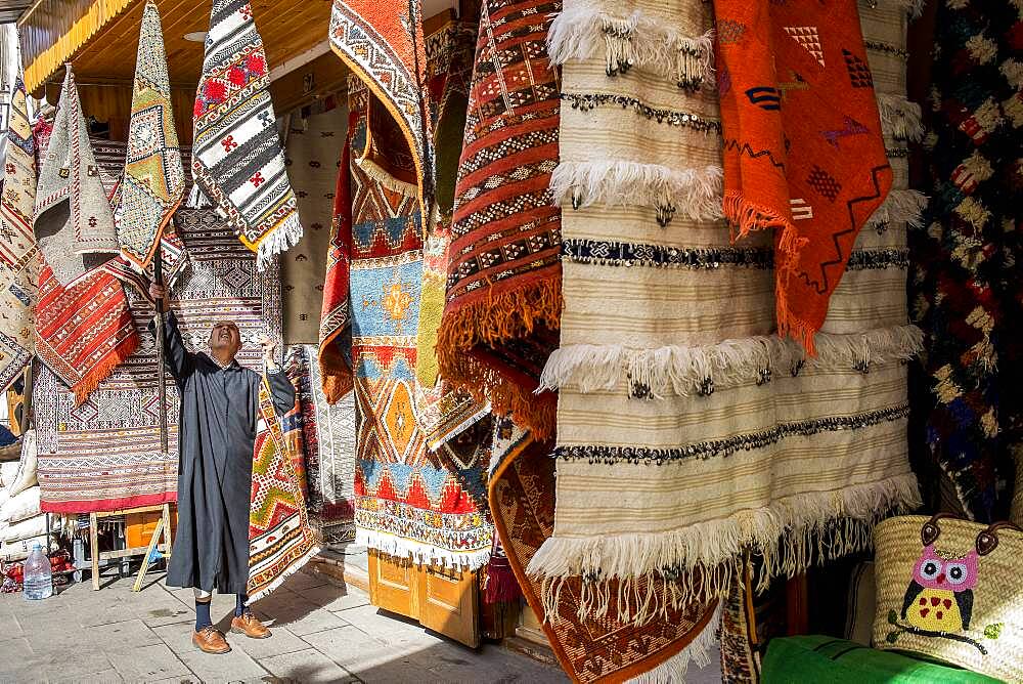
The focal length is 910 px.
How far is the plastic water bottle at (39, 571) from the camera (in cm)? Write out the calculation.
Edge pixels: (35, 543), (38, 599)
Real size ≈ 37.5 cm
Size in the image = √((38 - 35)² + (599 - 543)²) = 56 px
Distance = focal length × real size / size in the image = 910 × 37.5 / 56 = 609.4 cm
